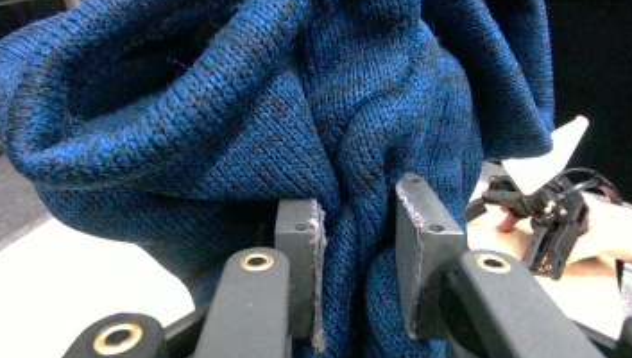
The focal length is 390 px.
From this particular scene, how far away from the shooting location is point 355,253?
9.3 cm

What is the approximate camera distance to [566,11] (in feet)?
2.453

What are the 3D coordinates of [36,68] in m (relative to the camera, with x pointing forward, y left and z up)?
(0.074, 0.053, 0.021)

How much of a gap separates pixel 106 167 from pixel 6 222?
1601 millimetres

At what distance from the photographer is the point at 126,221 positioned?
8.7 cm

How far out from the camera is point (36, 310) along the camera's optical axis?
36.3 centimetres

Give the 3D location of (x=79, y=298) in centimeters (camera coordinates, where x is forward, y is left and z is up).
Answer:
(37.6, 22.9, -11.6)

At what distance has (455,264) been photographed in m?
0.073

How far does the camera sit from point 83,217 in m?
0.087

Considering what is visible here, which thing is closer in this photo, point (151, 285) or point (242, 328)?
point (242, 328)

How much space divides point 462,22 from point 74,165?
0.101 metres

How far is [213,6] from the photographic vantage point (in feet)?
0.274

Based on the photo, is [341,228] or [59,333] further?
[59,333]

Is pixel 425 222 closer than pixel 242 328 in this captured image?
No

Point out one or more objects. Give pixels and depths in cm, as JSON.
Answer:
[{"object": "knit", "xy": [358, 231], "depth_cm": 9.3}]

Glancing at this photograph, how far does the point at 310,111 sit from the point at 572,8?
874 millimetres

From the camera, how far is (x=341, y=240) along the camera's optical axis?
0.093 metres

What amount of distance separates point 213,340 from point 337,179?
5.0cm
